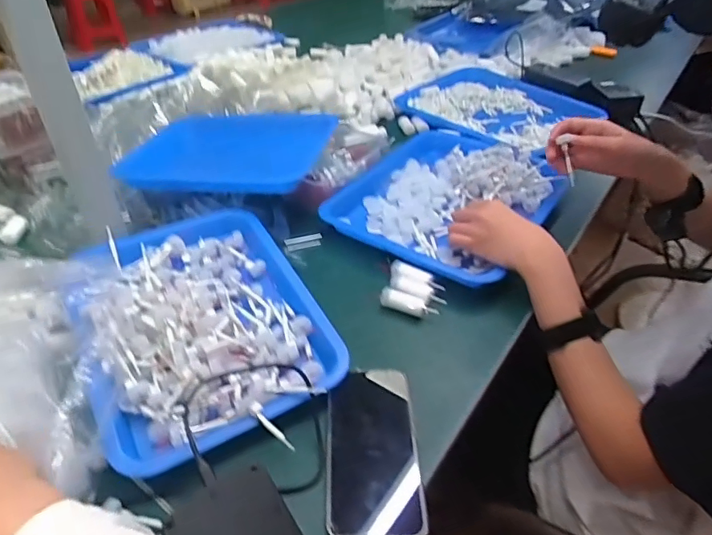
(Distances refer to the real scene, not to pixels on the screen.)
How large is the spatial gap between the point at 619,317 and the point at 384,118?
1008 millimetres

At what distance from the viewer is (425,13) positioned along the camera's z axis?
4.908ft

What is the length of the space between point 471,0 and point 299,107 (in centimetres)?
79.6

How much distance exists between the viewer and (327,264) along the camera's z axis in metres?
0.627

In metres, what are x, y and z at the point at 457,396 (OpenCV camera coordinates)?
(0.098, 0.125, 0.489)

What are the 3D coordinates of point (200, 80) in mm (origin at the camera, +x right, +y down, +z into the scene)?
(-291, -349, 922)

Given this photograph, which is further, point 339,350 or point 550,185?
point 550,185

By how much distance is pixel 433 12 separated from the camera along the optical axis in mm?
1479

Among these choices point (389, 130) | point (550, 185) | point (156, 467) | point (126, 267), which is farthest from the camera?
point (389, 130)

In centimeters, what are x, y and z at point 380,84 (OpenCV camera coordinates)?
(5.0, -38.3, 103.8)

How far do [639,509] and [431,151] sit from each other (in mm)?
566

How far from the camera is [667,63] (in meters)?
1.026

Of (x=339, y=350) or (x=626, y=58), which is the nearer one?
(x=339, y=350)

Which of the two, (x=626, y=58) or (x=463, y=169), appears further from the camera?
(x=626, y=58)

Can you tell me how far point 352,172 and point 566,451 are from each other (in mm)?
477

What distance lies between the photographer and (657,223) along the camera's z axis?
0.718 m

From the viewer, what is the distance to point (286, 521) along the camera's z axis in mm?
344

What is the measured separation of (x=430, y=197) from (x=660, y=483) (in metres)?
0.421

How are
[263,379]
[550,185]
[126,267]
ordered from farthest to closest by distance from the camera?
1. [550,185]
2. [126,267]
3. [263,379]

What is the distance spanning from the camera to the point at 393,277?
59.2cm

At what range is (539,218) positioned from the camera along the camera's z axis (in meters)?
0.667

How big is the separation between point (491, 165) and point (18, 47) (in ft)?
1.926

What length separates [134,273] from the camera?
54.9cm
